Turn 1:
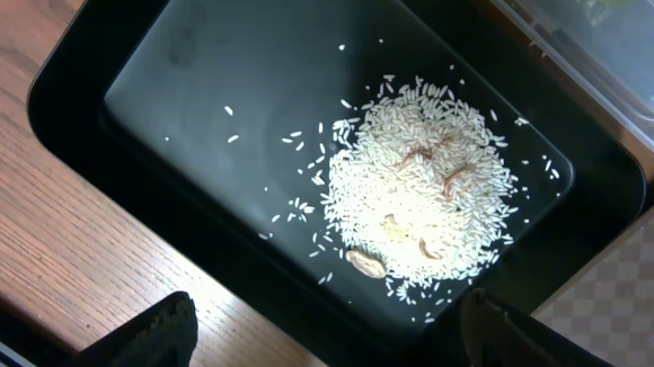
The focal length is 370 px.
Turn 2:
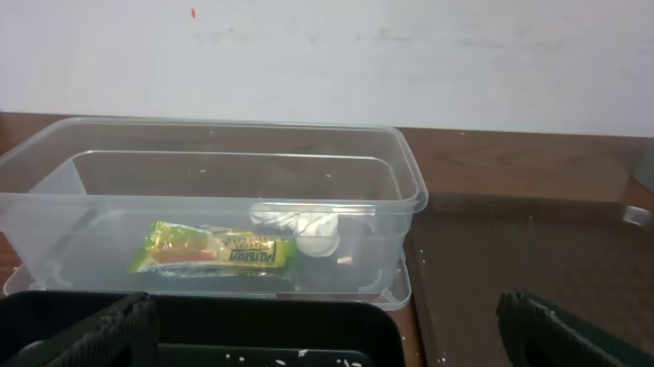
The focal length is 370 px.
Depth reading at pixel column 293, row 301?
About 248 millimeters.
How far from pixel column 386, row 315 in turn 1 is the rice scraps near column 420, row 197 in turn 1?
Looks like 85 millimeters.
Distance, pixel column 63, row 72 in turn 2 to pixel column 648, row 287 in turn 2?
It comes to 781 millimeters.
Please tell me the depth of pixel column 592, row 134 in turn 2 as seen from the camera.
The depth is 618 millimeters.
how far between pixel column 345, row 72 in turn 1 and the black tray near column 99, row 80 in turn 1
Around 140 millimeters, point to point.
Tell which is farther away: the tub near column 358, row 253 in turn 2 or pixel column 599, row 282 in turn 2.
Farther: pixel column 599, row 282 in turn 2
